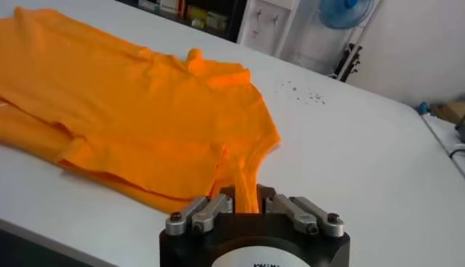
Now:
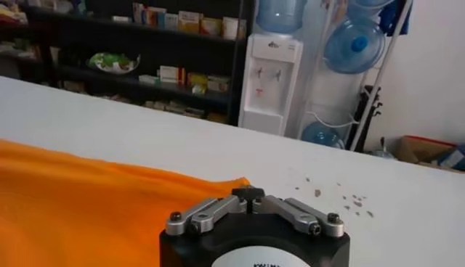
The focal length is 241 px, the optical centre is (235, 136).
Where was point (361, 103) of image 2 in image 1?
[343, 59]
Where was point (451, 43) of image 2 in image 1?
[430, 14]
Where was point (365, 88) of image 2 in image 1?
[349, 45]
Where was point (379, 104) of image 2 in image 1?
[357, 62]
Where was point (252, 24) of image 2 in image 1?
out of view
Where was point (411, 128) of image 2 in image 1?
[379, 89]
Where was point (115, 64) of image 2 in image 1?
out of view
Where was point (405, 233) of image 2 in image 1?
[340, 114]
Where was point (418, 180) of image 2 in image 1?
[359, 96]
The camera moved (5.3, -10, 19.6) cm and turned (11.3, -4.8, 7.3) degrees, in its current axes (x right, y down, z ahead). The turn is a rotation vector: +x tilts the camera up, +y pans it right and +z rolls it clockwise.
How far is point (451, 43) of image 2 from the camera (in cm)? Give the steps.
Same point in image 1: (430, 14)
Lens distortion: small
With the camera's turn undone = (430, 14) rotated by (-11.3, 4.8, -7.3) degrees = (432, 39)
Parallax in x = 432 − 451 = -19 px
Pixels from centre = 432 − 235 = 197 px
Depth = (focal length × move right − pixels from centre × move ahead) ÷ parallax = (241 × 5.3 − 197 × 19.6) ÷ (-19) = (1277.3 − 3861.2) ÷ (-19) = -2583.9 ÷ (-19) = 136.0 cm
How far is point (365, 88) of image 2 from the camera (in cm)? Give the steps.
Same point in image 1: (349, 45)
Lens distortion: small
With the camera's turn undone = (349, 45) rotated by (-11.3, 4.8, -7.3) degrees = (358, 79)
Parallax in y = 79 − 88 = -9 px, too small to triangulate
Depth ≈ 149.9 cm
